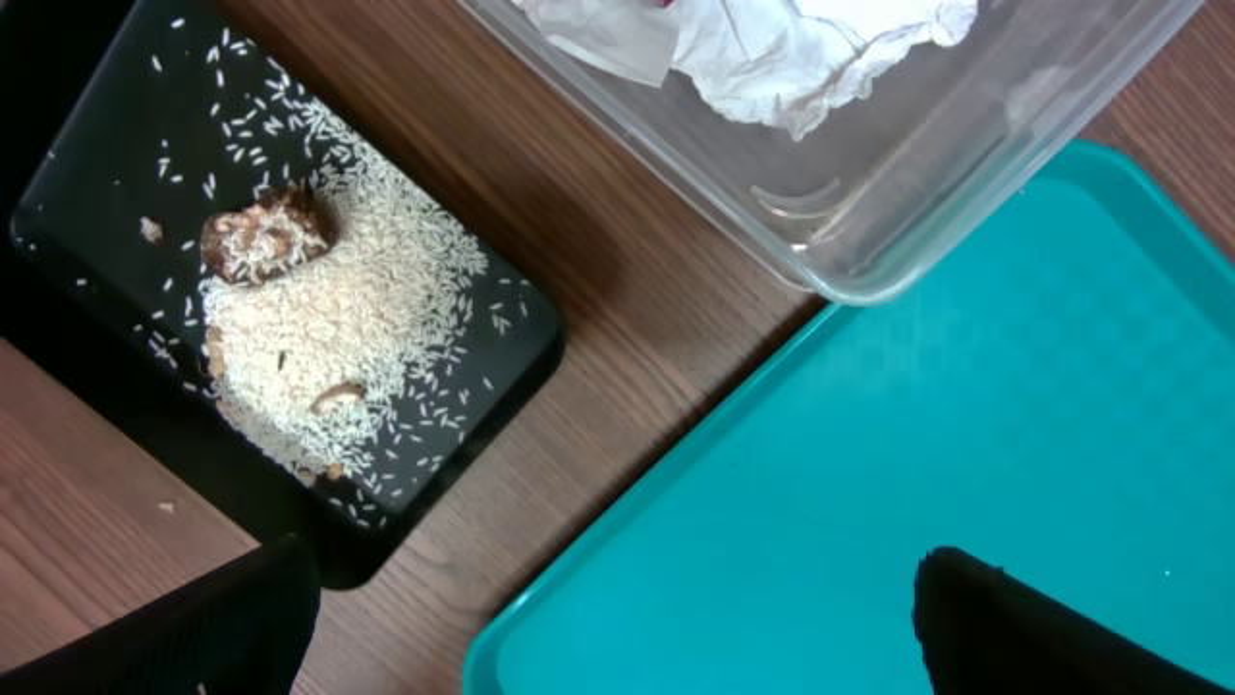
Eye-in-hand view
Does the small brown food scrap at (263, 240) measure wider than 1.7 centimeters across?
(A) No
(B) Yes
(B) Yes
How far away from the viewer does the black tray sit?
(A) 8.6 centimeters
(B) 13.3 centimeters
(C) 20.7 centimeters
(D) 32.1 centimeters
(D) 32.1 centimeters
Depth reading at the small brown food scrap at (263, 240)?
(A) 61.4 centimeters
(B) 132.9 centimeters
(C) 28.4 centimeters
(C) 28.4 centimeters
